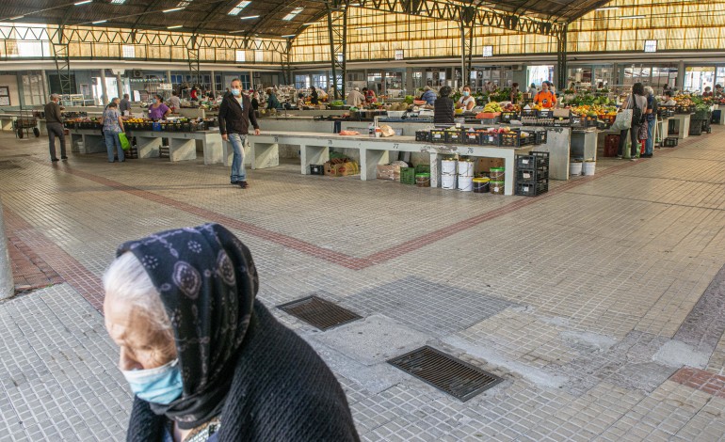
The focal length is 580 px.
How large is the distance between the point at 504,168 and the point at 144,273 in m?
8.84

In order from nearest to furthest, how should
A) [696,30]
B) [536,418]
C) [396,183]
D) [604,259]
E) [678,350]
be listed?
[536,418], [678,350], [604,259], [396,183], [696,30]

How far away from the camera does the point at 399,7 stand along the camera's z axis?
37000mm

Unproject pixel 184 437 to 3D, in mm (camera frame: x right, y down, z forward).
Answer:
(-405, 492, 1320)

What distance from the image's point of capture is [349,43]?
43.8 meters

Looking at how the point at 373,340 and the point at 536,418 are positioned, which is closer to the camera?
the point at 536,418

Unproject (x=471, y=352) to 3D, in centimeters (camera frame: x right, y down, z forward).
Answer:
(74, 89, 394)

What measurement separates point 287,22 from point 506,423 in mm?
42515

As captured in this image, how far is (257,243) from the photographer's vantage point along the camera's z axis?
6707 millimetres

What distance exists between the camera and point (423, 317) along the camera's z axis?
4.52 metres

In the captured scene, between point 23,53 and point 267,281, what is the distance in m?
34.8

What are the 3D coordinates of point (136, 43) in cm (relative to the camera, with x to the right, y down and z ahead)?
(-1437, -1126, 3694)

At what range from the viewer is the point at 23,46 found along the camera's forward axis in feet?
108

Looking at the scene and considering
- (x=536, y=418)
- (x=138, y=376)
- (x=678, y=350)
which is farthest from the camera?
(x=678, y=350)

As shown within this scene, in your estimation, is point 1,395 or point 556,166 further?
point 556,166

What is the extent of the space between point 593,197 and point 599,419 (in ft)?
21.5

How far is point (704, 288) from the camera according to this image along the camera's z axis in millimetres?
5020

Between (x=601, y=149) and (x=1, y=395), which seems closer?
(x=1, y=395)

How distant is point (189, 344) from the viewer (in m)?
1.08

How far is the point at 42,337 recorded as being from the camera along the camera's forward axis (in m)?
4.30

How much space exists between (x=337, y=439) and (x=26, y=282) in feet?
17.5

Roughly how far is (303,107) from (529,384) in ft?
53.8

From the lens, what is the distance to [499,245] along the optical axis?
6414 mm
